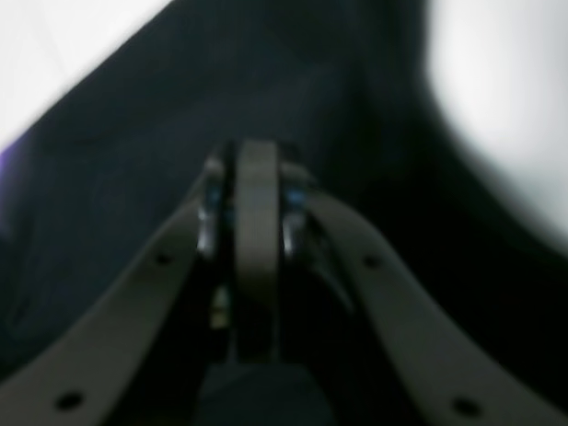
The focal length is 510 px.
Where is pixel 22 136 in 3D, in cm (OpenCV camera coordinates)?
(-14.1, -4.1, 26.8)

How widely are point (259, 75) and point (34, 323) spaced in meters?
0.18

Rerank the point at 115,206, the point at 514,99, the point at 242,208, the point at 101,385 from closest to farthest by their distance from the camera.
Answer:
the point at 101,385, the point at 242,208, the point at 514,99, the point at 115,206

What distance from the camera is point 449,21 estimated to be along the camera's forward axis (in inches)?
6.90

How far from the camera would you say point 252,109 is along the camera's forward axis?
20.0 cm

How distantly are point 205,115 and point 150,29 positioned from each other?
0.169ft

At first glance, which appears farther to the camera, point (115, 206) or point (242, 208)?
point (115, 206)

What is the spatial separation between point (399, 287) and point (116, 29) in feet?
0.67

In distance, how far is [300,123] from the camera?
191 mm

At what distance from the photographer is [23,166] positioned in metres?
0.27

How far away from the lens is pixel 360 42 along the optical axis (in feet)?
0.62

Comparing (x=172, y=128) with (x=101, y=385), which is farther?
(x=172, y=128)

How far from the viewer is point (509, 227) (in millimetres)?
170

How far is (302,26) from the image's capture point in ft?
0.65

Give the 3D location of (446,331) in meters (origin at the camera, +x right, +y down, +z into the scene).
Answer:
(0.022, 0.016, 0.070)

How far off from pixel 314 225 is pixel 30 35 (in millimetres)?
228

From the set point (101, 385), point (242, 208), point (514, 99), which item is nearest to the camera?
point (101, 385)

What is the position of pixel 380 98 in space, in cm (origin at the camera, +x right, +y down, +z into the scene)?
(3.5, -4.2, 18.8)

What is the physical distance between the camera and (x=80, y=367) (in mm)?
62

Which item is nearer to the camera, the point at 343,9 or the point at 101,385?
the point at 101,385

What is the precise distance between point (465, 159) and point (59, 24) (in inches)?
7.87

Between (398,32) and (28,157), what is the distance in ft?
0.66

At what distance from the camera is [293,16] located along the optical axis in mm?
199
